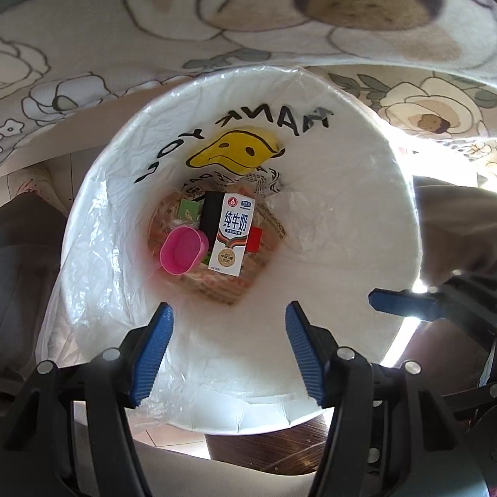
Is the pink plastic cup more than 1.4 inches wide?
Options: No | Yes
Yes
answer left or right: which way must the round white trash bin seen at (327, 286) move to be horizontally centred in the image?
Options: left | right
left
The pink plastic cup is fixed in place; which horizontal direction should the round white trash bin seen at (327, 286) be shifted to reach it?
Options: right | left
left
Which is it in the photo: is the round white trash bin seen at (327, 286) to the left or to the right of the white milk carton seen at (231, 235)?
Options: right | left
right
